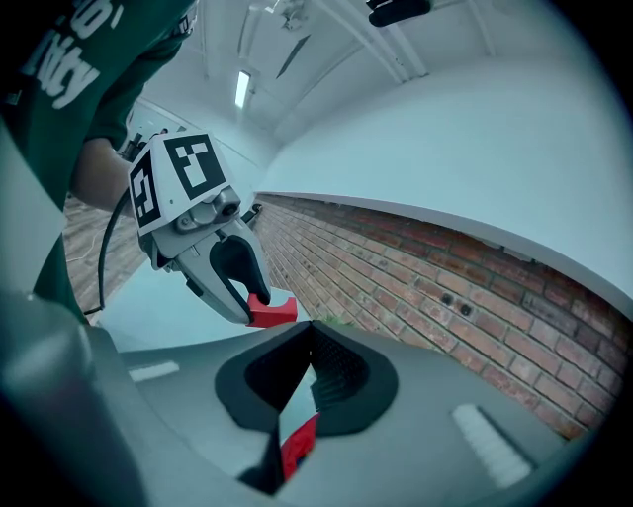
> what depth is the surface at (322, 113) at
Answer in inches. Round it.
~88 inches
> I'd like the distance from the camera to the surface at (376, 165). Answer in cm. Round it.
~74 centimetres
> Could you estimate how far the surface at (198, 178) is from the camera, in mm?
~101 millimetres
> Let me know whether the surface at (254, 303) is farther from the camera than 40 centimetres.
no
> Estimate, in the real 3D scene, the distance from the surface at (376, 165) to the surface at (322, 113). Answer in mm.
~2568 millimetres
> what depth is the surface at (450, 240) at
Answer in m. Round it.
~0.46 metres
